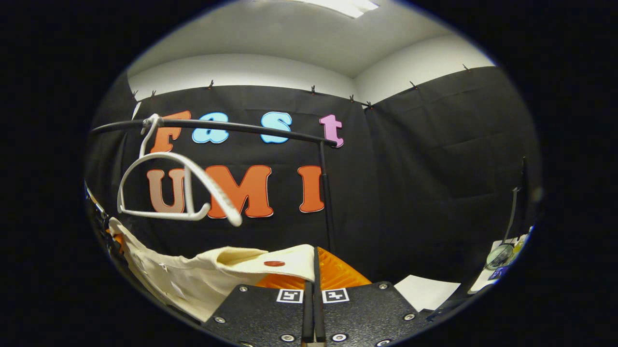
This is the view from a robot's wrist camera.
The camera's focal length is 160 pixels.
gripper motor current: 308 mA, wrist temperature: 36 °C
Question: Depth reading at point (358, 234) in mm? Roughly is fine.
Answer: About 1034 mm.

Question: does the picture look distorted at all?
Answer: yes, it's a round fisheye view with curved lines and black around the edges.

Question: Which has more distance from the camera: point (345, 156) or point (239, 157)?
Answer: Point (345, 156).

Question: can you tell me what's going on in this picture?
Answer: a gripper is by some cream cloth, with a white hanger on a black rail and colorful letters spelling "fast umi" on a black curtain behind.

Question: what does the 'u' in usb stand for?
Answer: universal

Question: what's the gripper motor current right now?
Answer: the gripper motor current is 308 mA.

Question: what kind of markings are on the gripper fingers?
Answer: they have square black and white markers on them, a bit like little qr codes.

